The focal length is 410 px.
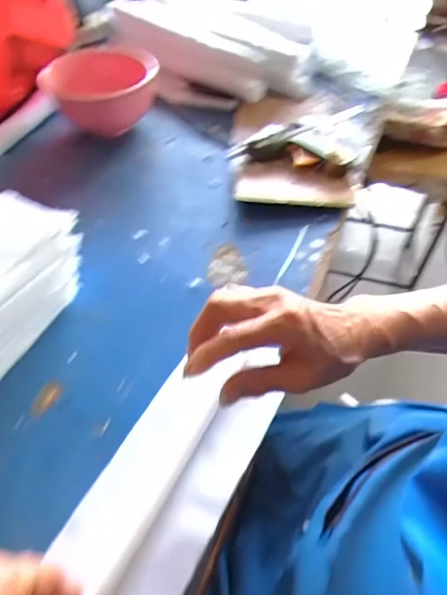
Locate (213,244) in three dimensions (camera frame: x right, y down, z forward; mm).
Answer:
(-12, -59, 464)

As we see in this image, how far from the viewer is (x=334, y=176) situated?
510 mm

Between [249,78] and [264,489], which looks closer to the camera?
[264,489]

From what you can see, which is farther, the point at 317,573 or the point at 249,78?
the point at 249,78

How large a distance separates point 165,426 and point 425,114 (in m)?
0.898

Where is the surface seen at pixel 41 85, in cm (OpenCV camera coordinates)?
(-23.5, -27.4, 53.3)

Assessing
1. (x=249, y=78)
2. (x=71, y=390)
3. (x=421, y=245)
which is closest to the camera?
(x=71, y=390)

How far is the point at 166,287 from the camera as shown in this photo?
0.422m

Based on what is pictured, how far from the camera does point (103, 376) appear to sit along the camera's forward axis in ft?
1.203

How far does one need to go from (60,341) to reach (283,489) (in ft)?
0.882

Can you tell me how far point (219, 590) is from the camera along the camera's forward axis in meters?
0.382

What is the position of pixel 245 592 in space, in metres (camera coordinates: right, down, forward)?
(0.020, 0.263, 0.368)

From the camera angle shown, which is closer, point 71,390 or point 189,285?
point 71,390

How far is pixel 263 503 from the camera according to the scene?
42.7 centimetres

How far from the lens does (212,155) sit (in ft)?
1.860

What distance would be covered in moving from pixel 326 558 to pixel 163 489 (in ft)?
0.398

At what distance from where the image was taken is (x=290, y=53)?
1.999 ft

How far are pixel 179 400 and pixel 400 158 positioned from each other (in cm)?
82.6

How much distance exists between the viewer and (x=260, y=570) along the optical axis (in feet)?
1.222

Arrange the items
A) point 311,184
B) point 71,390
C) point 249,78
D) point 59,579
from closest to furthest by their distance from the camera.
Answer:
1. point 59,579
2. point 71,390
3. point 311,184
4. point 249,78

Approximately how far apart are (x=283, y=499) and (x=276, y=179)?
1.169 feet

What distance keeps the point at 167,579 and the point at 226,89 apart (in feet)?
2.057

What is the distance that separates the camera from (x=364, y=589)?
0.226 metres
